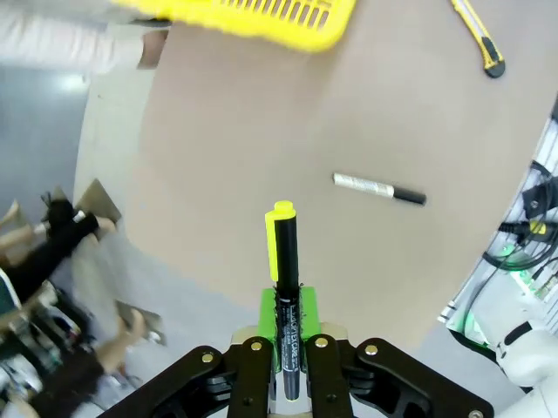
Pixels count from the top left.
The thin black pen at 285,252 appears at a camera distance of 132 mm.
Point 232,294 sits 564 mm from the camera.
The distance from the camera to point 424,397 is 74 mm.
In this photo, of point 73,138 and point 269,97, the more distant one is point 73,138.
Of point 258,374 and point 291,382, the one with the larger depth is point 291,382.
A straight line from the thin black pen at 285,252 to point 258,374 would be 55 mm long.
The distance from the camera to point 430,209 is 428 mm.
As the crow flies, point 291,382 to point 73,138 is 1994 mm.
